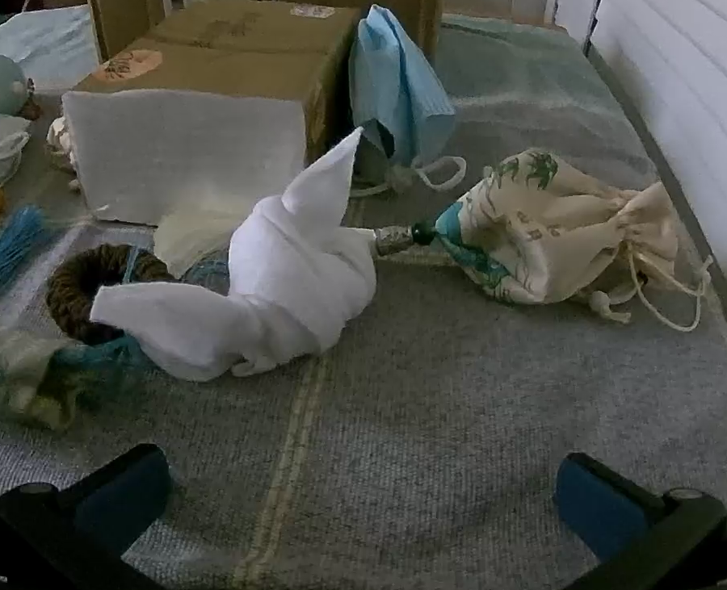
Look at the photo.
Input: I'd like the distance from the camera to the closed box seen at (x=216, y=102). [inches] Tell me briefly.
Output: It's about 7.8 inches away.
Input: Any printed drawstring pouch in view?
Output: Yes.
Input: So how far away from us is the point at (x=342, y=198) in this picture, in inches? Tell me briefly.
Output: Maybe 7.3 inches.
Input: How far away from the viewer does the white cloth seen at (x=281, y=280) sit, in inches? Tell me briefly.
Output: Somewhere near 6.6 inches.
